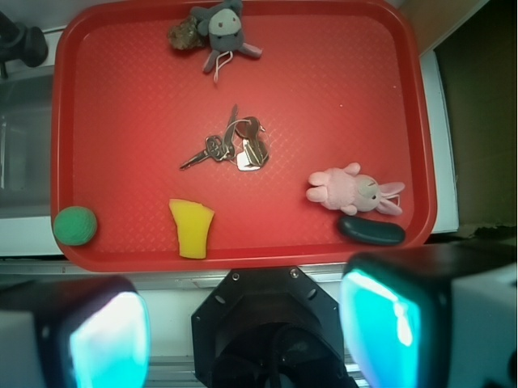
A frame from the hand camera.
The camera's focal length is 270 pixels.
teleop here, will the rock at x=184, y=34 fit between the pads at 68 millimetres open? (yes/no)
Yes
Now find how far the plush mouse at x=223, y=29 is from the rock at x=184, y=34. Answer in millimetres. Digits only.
44
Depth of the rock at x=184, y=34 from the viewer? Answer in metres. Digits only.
0.271
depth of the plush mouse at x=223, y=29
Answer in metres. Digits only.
0.261
